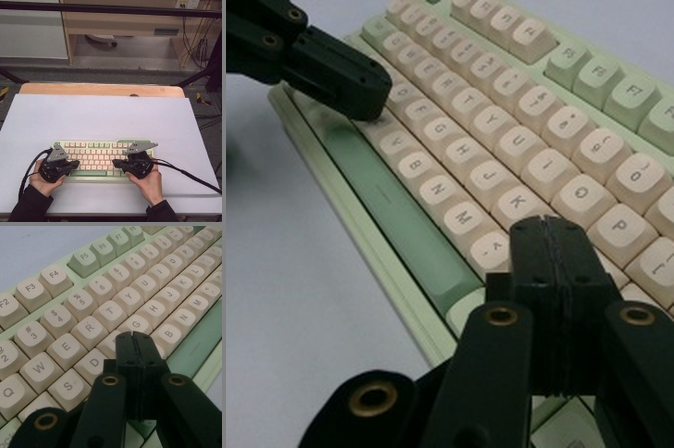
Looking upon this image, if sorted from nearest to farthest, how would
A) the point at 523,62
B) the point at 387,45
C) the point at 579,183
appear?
the point at 579,183
the point at 523,62
the point at 387,45

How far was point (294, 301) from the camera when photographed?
19.4cm

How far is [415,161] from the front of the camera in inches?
7.02

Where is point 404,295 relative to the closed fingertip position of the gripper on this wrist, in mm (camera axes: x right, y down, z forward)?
(-41, 20, 41)

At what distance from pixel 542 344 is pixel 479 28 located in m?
0.19

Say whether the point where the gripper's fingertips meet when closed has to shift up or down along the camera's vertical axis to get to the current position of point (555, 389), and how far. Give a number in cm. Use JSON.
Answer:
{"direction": "down", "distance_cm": 2.5}

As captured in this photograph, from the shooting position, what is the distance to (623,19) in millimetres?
238

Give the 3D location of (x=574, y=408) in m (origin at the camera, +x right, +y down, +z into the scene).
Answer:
(0.034, 0.050, 0.107)

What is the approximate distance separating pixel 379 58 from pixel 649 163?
0.535 ft

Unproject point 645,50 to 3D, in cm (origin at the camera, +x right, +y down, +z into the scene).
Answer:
(11.0, -9.8, 21.6)

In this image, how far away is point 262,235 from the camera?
22.4 cm

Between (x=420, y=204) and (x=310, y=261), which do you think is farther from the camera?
(x=310, y=261)

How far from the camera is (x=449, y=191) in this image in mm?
163

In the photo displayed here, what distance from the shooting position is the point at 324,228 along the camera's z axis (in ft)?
0.70

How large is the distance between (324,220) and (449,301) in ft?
0.34

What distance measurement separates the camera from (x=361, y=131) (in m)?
0.20

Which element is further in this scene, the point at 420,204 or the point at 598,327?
the point at 420,204

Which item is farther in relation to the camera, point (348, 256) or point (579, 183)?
point (348, 256)

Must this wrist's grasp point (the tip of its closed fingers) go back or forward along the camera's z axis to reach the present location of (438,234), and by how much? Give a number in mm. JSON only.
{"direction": "forward", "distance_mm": 48}

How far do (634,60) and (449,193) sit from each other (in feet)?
0.46

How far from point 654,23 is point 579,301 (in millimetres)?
228

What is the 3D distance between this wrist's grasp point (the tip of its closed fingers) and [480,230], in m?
0.04

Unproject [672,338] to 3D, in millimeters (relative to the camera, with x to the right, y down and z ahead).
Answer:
(34, 18, 58)

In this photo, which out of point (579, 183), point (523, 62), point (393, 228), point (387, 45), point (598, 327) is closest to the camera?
point (598, 327)

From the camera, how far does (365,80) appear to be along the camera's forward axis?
0.578 ft

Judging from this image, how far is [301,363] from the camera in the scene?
0.17m
